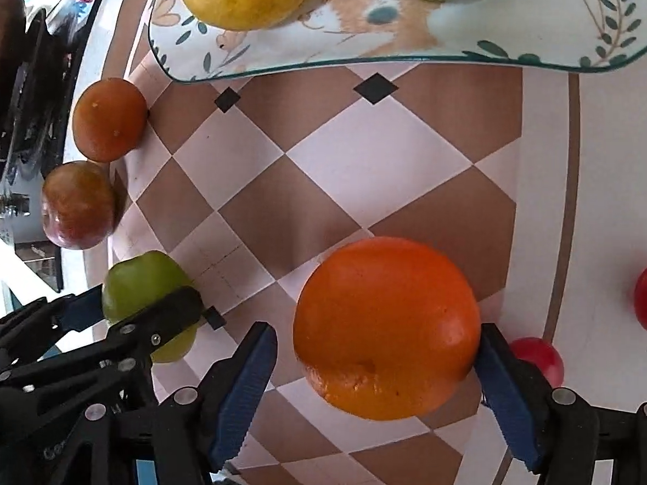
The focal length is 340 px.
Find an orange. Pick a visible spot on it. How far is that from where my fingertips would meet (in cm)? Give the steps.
Where the fingertips would meet: at (375, 333), depth ~ 12.9 cm
Orange: at (387, 321), depth ~ 9.5 cm
Ahead = object depth - fingertip depth = 9.5 - 12.9 = -3.4 cm
Right of the fingertips ~ 0.3 cm
Down from the fingertips ~ -1.3 cm
Total distance = sqrt(ahead**2 + right**2 + down**2) = sqrt((-3.4)**2 + 0.3**2 + (-1.3)**2) = 3.7 cm
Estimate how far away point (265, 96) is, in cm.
15.3
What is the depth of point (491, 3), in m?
0.110
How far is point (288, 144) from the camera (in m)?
0.151
